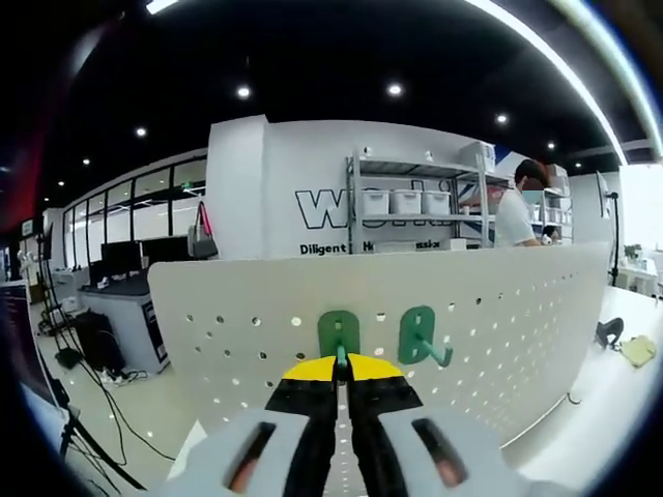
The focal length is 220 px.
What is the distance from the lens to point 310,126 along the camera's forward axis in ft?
7.929

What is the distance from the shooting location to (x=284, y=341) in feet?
0.416

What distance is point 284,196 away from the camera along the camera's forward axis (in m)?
2.472

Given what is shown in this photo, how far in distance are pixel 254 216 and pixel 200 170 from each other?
65.01 inches

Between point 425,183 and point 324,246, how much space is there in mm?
1534

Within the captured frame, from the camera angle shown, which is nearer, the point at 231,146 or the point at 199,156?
the point at 231,146

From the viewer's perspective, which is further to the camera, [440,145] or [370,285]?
[440,145]

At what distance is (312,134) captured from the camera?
242.7cm

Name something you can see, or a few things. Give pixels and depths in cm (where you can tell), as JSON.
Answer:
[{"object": "white perforated mounting plate", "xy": [498, 311], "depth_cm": 13.8}, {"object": "green hook", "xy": [339, 333], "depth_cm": 12.7}, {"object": "white table", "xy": [611, 392]}, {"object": "person", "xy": [513, 212]}]

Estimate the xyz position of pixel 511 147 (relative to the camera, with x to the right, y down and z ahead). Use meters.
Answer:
(3.233, -1.967, 2.740)

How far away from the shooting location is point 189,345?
0.403ft

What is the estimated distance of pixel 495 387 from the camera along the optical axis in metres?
0.151

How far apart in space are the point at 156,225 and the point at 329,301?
157.99 inches

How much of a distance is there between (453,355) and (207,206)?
8.523ft

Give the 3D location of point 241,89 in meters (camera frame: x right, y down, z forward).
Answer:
(-0.953, -1.639, 1.580)

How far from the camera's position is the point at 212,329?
0.403 feet

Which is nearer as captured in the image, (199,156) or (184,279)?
(184,279)

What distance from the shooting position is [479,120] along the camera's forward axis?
2.369 metres
